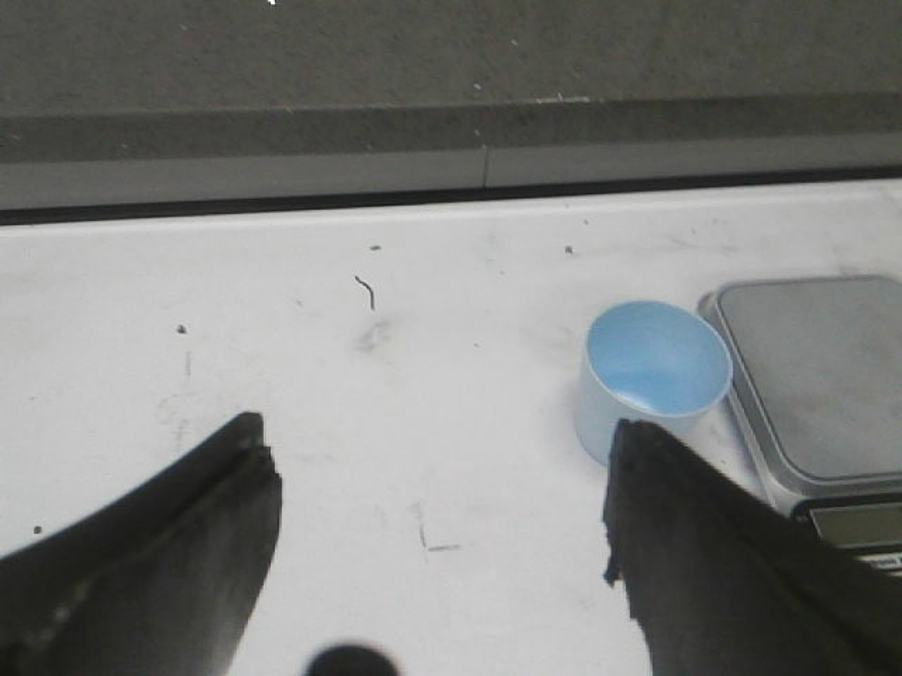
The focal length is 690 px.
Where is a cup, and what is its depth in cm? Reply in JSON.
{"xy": [656, 362], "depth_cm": 41.3}
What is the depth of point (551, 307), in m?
0.49
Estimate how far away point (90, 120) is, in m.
0.46
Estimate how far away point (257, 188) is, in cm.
53.0
